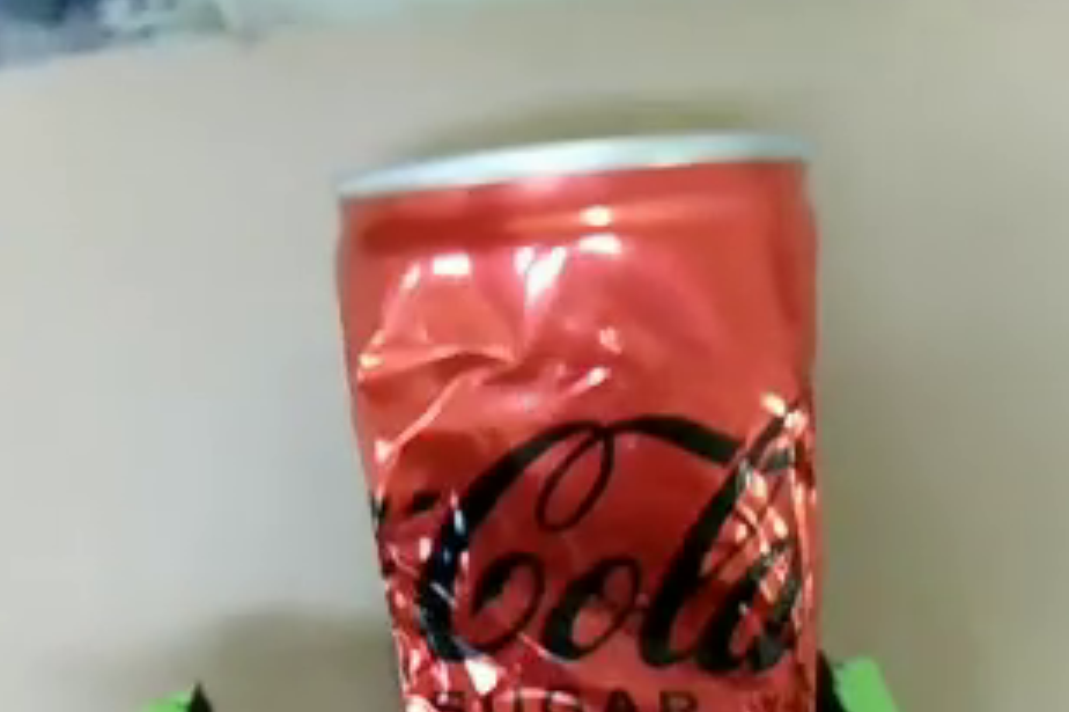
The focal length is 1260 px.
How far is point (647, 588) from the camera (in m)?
0.119
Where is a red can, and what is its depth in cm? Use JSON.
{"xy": [581, 317], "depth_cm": 11.4}
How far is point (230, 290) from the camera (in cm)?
15.9
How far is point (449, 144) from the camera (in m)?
0.155
